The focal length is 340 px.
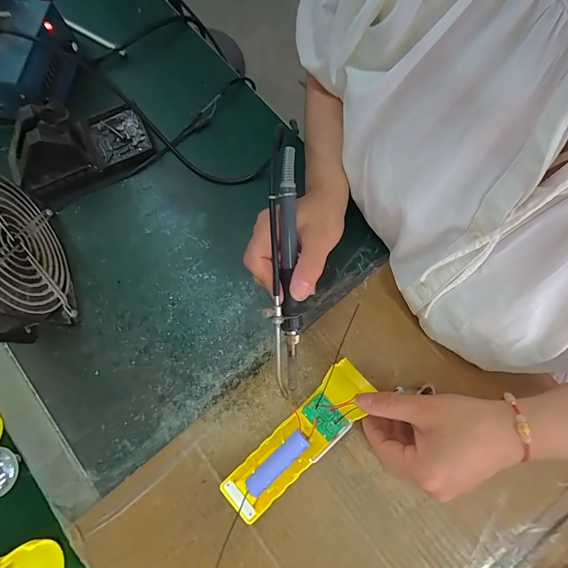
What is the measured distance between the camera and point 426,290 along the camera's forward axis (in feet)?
0.935

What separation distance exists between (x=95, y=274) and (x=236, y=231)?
15.6 cm

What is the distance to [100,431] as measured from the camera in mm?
334

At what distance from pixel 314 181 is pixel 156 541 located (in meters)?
0.356

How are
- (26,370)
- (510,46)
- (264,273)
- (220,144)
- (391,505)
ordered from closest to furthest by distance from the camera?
(510,46)
(264,273)
(391,505)
(26,370)
(220,144)

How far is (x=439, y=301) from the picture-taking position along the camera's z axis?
28.3cm

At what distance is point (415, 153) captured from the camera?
0.802ft

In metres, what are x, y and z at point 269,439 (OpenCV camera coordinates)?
(-0.013, 0.140, 0.309)

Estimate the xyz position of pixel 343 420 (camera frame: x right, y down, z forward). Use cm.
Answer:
(5.2, 12.0, 30.3)

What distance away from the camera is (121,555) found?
30.1cm

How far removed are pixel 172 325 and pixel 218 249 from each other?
3.71 inches

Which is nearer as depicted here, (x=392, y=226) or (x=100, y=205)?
(x=392, y=226)

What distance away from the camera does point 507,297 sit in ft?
0.778

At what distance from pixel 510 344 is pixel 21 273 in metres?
0.401

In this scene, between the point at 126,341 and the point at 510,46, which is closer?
the point at 510,46

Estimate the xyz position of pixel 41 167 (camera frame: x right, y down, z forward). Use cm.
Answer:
(-24.1, -11.6, 34.3)

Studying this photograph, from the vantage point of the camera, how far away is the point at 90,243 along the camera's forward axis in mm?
372

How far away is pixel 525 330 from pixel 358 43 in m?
0.231

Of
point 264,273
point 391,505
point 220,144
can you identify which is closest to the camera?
point 264,273

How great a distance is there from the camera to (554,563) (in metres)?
0.280

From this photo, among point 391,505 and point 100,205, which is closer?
point 391,505

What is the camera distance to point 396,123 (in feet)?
0.806

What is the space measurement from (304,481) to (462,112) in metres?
0.318
